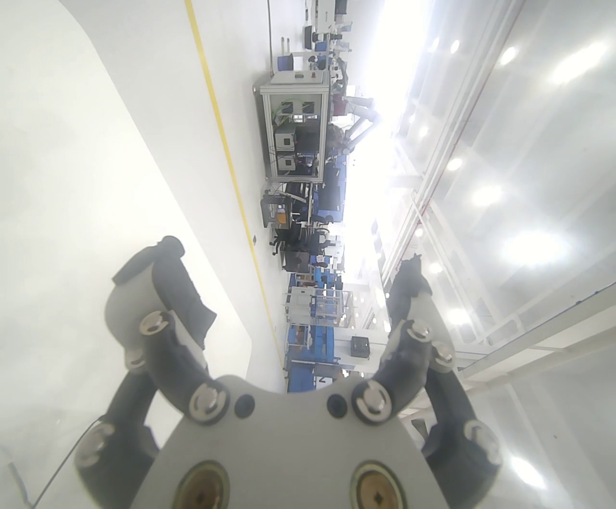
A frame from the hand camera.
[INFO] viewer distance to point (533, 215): 334 centimeters
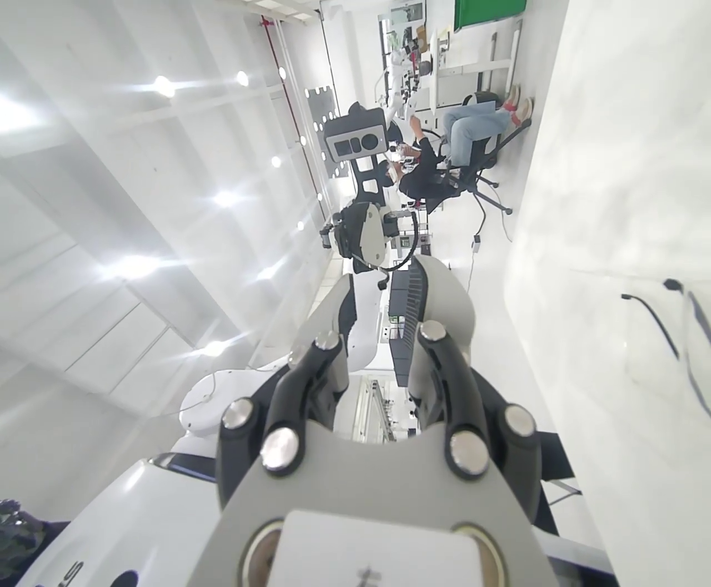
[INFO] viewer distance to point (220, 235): 412 centimeters
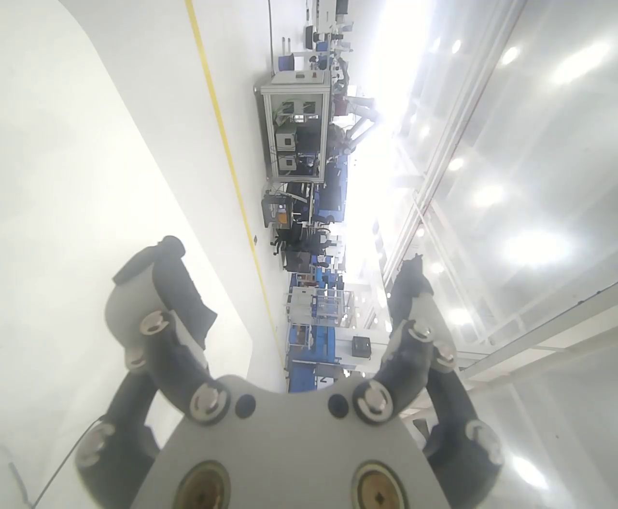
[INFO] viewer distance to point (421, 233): 592 centimeters
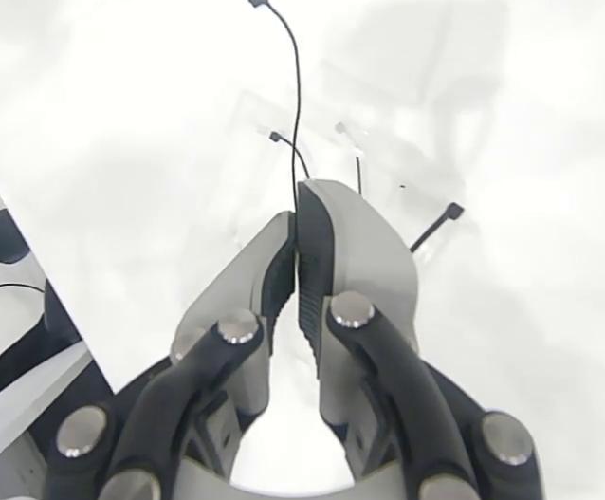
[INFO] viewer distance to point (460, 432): 7 centimeters
